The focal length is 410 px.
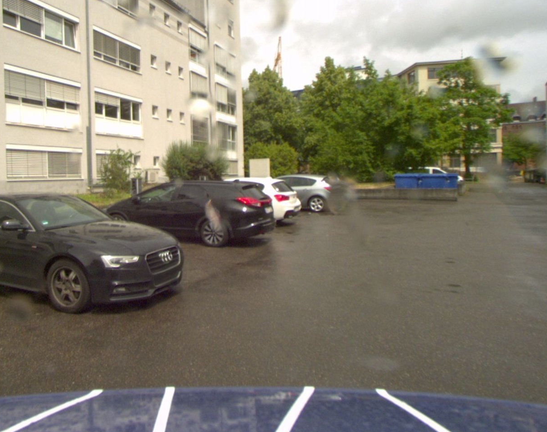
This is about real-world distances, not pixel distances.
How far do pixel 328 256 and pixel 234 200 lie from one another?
7.23 ft

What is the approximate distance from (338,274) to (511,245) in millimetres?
5012

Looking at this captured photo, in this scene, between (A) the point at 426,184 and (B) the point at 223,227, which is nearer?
(B) the point at 223,227

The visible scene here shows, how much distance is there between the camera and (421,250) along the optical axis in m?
9.69

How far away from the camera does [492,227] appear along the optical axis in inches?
535

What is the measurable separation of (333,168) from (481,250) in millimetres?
21198

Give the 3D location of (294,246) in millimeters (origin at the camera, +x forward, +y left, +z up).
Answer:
(10143, -345, -689)

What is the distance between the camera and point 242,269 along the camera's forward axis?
7.83 meters

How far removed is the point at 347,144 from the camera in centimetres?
3087

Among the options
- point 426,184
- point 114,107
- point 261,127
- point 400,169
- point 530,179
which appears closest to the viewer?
point 114,107

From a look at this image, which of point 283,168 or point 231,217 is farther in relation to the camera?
point 283,168

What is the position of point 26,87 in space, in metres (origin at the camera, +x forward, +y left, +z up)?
(14.23, 9.79, 5.06)

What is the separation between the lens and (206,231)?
897cm

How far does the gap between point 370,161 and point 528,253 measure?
20.7 metres

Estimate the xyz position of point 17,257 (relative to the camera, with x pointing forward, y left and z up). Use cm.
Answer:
(444, 308, -53)

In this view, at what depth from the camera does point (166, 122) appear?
83.6 ft

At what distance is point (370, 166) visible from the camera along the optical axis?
29.7 meters

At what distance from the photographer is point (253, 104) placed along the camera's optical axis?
45.6 metres

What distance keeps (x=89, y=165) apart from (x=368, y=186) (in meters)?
16.5

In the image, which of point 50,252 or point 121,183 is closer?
point 50,252

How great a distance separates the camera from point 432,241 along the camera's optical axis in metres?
10.7

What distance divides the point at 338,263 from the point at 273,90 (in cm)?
4058

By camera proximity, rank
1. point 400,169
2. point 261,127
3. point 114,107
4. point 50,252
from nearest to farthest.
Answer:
point 50,252 → point 114,107 → point 400,169 → point 261,127
